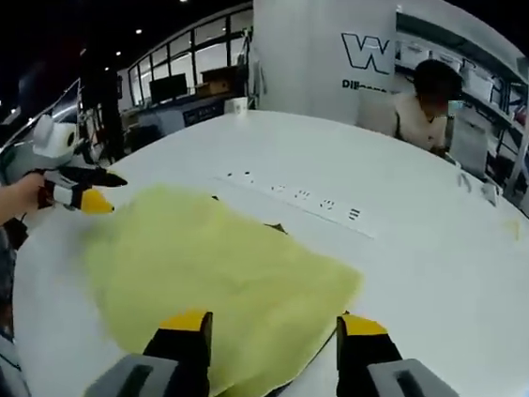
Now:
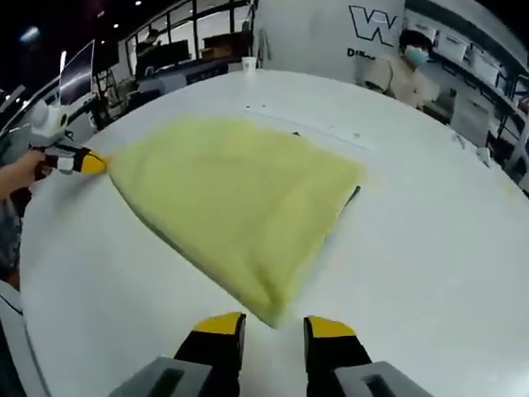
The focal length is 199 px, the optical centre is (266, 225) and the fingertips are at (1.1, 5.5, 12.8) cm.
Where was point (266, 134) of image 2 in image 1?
[246, 227]
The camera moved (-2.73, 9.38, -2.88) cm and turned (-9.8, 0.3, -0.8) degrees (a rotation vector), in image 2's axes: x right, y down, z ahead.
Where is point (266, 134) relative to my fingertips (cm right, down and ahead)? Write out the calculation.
Match in image 1: (246, 227)
Lens distortion: too large to triangulate
Estimated depth ≈ 27.3 cm
Right of the camera ≈ 0.0 cm
Down from the camera ≈ -13.4 cm
Offset = (right, down, depth) - fingertips = (0.0, -13.4, 27.3) - (1.1, 5.5, 12.8) = (-1.1, -18.9, 14.5) cm
Would the fingertips close on that exact spot? no
